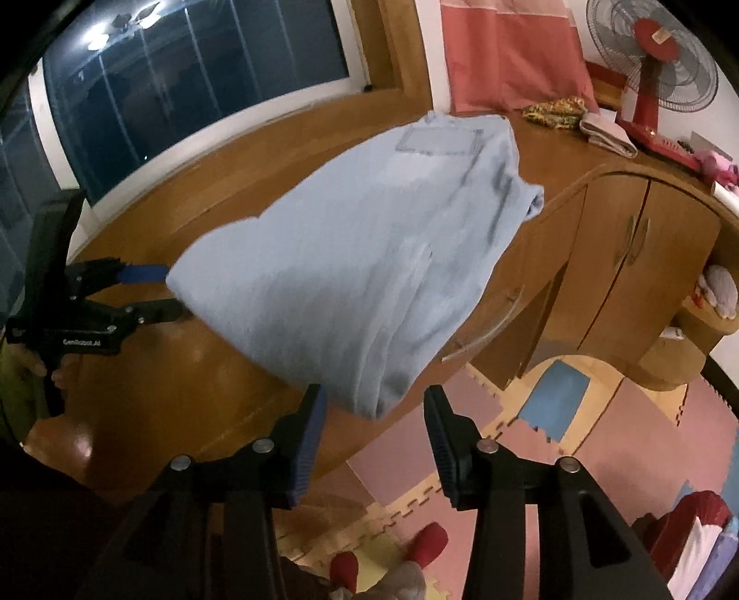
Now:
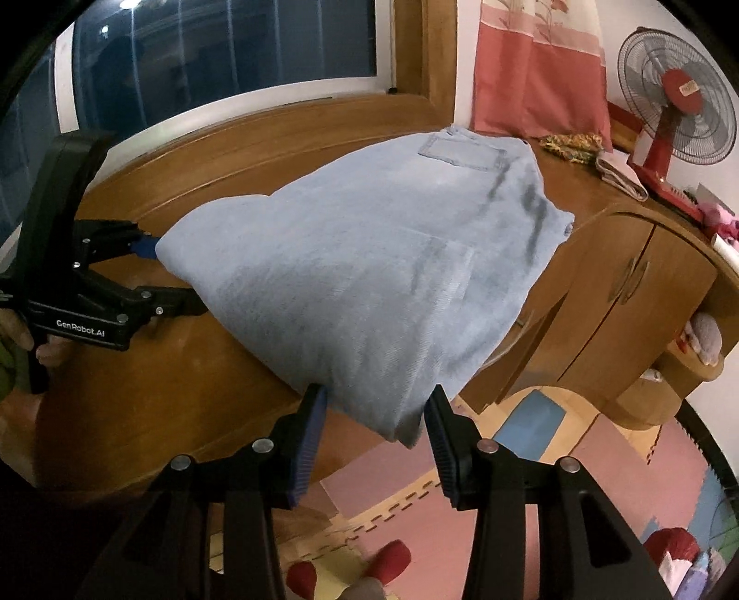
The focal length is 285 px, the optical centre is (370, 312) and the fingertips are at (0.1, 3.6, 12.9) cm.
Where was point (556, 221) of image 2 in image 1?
[519, 197]
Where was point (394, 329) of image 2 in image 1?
[353, 327]
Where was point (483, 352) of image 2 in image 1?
[445, 334]
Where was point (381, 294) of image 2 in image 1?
[342, 298]
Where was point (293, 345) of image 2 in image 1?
[276, 352]
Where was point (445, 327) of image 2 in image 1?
[401, 318]
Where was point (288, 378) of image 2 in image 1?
[283, 378]
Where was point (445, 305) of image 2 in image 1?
[393, 299]
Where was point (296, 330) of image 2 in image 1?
[277, 339]
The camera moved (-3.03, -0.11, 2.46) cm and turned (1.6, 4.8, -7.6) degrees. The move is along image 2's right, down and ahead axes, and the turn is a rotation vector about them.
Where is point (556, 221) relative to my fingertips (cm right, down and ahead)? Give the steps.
Same point in image 1: (519, 197)
Lens distortion: too large to triangulate
Estimated depth ≈ 19.5 cm
Right of the camera ≈ 15.8 cm
Down from the camera ≈ -7.7 cm
Offset = (right, down, depth) - fingertips = (15.8, -7.7, 19.5) - (0.1, 3.6, 12.9) = (15.7, -11.3, 6.6) cm
Between the fingers? no
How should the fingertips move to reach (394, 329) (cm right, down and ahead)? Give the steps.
Same point in image 1: (353, 327)
Lens distortion: small
With the camera's turn undone = (353, 327) rotated by (-1.6, -4.8, 7.6) degrees = (326, 331)
Disparity in x = 326 - 394 = -68 px
Pixels from centre = 326 - 370 = -44 px
Depth = (focal length * move right - pixels from centre * move ahead) / disparity = (285 * (-3.03) - (-44) * 2.46) / (-68) = (-863.55 - (-108.24)) / (-68) = -755.31 / (-68) = 11.1 cm
Right of the camera = (x - centre x) * depth / focal length = (394 - 370) * 11.1 / 285 = 0.9 cm
Down from the camera = (y - centre y) * depth / focal length = (329 - 312) * 11.1 / 285 = 0.7 cm
Offset = (right, down, depth) - fingertips = (0.9, 0.7, 11.1) - (0.1, 3.6, 12.9) = (0.8, -2.9, -1.8) cm
Between the fingers? no
